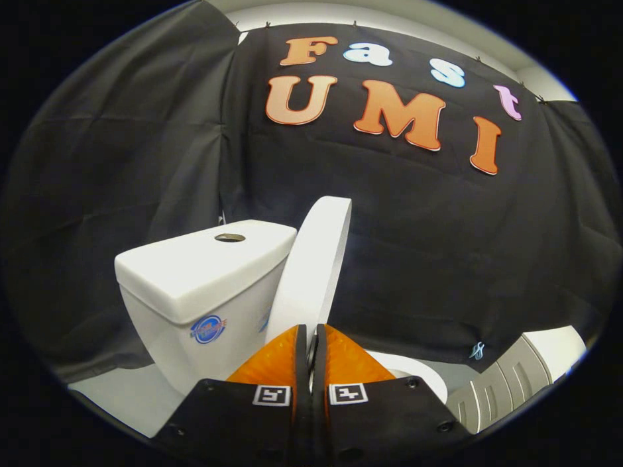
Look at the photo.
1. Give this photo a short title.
Robot gripper facing a toilet
2. Find the depth of the round metal flush button at pixel (230, 238). No need to be exact.
35 cm.
3. In this picture, how far from the camera is the surface at (295, 87)? No need to be exact.
92 cm.
4. How far from the camera would you say the white tank at pixel (199, 278) is? No need to be exact.
21 cm.
5. Is distance camera to the black cloth wall at pixel (444, 258) smaller than 200 cm?
Yep.
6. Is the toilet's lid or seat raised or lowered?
It is raised, standing up against the tank.
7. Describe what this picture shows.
A gripper with orange fingertips points toward a white toilet in front of a black cloth backdrop with colourful letters spelling "Fast UMI".
